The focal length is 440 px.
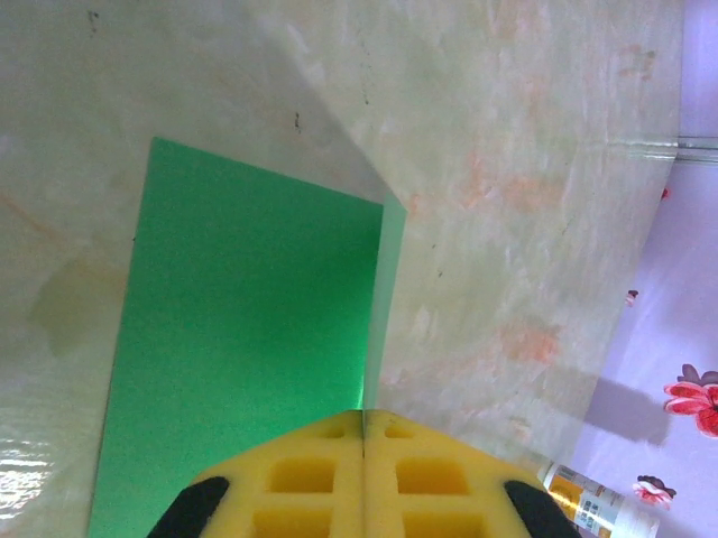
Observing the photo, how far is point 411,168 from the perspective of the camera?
0.555 ft

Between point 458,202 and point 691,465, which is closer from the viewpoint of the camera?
point 458,202

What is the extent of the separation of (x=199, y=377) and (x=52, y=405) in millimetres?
34

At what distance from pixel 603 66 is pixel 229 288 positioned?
32.0cm

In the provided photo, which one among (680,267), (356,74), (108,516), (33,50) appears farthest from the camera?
(680,267)

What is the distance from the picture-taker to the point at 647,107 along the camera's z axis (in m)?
0.45

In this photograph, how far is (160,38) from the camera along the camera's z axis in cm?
9.2

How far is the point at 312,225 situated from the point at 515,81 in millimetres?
145

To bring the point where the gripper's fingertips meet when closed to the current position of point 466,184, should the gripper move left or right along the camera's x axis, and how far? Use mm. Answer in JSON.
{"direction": "right", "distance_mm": 48}

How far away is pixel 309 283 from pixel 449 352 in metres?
0.12

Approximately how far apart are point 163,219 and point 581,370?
52.4cm

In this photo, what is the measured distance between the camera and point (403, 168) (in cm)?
16.5

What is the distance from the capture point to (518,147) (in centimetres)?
23.7

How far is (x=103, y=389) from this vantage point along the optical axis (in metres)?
0.10

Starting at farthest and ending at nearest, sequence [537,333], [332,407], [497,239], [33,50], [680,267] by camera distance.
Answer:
[680,267], [537,333], [497,239], [332,407], [33,50]

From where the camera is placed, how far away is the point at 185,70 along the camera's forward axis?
0.10 meters

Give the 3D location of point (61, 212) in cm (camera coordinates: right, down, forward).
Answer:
(-5.9, -1.1, 8.6)

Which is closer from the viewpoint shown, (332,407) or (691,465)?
(332,407)

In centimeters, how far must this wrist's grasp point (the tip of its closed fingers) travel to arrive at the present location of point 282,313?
5.0

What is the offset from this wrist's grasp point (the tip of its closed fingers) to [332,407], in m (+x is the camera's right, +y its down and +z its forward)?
(-0.011, 0.022, 0.069)

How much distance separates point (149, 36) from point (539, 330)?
1.070ft

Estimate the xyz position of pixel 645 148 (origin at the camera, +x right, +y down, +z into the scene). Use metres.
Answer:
(0.318, -0.133, 0.485)

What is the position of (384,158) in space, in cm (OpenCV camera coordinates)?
(0.9, -3.9, 15.6)

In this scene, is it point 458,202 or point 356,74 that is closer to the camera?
point 356,74

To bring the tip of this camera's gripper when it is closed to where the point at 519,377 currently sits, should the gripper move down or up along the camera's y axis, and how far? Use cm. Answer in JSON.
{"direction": "down", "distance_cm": 5.3}

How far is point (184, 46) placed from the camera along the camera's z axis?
96mm

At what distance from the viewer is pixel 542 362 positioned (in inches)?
14.66
